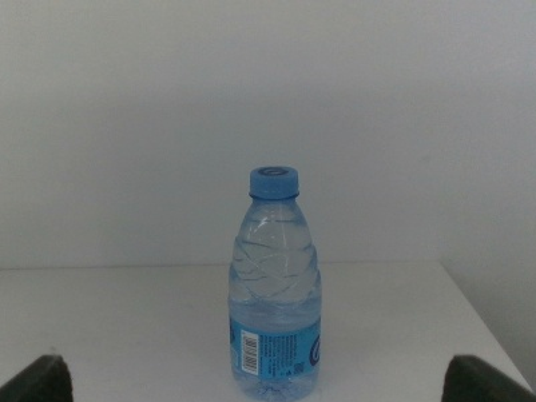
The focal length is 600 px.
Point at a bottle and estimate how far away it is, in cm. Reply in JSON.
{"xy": [276, 286], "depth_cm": 39.3}
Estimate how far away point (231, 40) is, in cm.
55.0
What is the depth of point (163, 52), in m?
0.556
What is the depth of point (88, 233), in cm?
63.2
